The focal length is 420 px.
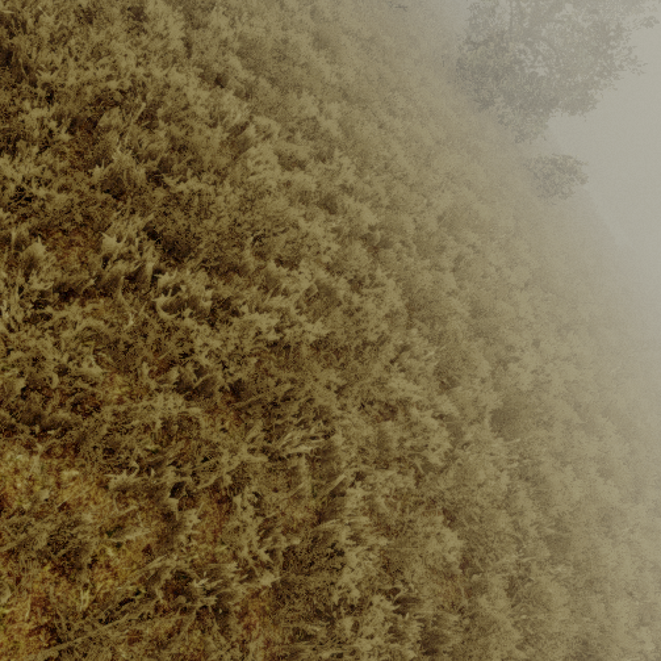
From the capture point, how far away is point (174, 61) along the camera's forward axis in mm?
5409

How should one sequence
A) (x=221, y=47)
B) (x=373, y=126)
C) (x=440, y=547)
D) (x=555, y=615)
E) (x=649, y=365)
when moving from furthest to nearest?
(x=649, y=365) > (x=373, y=126) > (x=221, y=47) > (x=555, y=615) > (x=440, y=547)

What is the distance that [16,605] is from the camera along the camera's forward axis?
265 centimetres

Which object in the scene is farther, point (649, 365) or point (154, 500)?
point (649, 365)

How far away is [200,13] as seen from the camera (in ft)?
19.4

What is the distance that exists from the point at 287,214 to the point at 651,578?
8.95 m

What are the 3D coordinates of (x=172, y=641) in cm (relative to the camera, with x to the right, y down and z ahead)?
(-94, 188, 284)

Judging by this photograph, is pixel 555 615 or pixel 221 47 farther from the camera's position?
pixel 221 47

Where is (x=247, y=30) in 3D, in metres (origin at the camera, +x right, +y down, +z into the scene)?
(-1.25, -4.61, 6.18)

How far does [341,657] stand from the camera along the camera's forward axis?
11.4ft

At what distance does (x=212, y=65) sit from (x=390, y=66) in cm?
768

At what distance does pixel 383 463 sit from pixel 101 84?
4.71 m

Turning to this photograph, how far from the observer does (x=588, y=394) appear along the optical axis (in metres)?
10.1

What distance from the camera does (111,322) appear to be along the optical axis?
11.9 ft

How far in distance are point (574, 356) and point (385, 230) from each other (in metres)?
7.38

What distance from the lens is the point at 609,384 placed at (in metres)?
11.3

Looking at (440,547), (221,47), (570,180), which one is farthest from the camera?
(570,180)

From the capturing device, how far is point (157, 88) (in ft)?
15.3

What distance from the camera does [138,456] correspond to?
11.0 feet

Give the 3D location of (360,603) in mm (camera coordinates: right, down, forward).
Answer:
(298, 2442, 4027)

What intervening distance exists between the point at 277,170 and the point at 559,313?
9.32 m

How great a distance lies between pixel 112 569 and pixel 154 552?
260 mm
